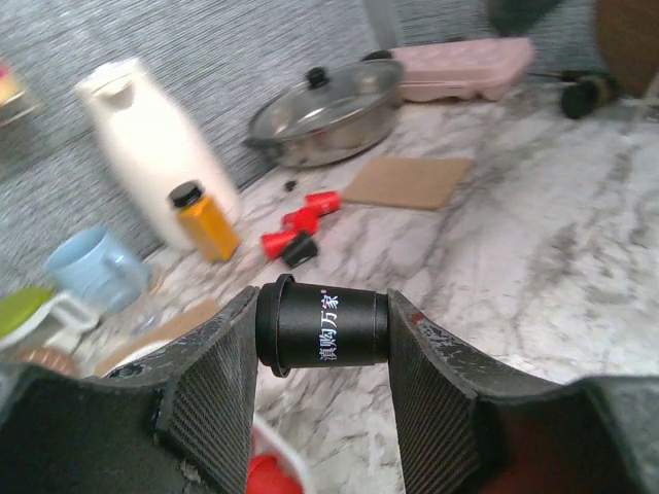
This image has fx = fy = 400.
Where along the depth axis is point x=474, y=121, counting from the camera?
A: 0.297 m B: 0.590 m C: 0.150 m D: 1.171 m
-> B
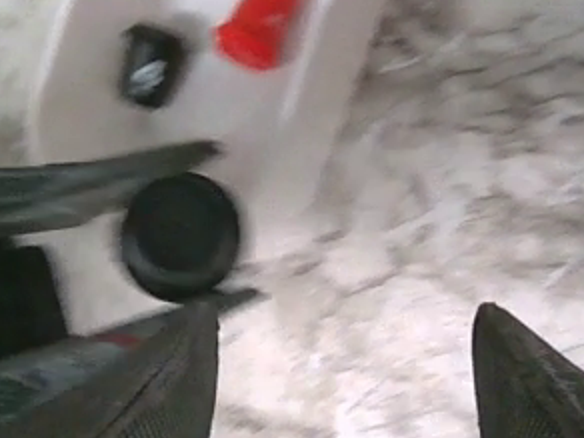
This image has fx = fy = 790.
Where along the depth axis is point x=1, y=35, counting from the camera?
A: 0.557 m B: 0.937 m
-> A
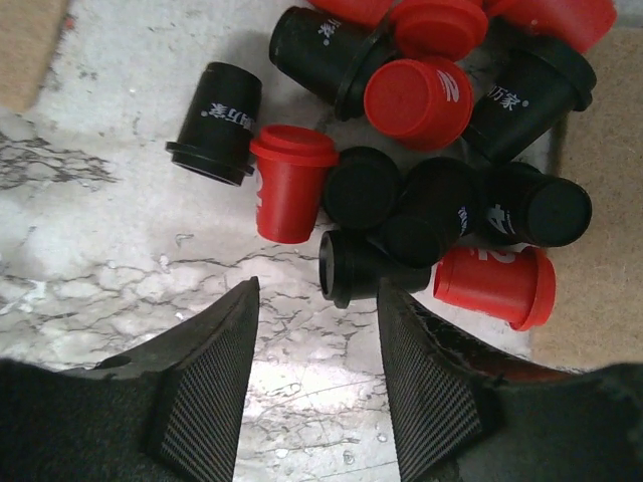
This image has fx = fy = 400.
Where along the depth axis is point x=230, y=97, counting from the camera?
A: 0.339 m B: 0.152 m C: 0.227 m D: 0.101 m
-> B
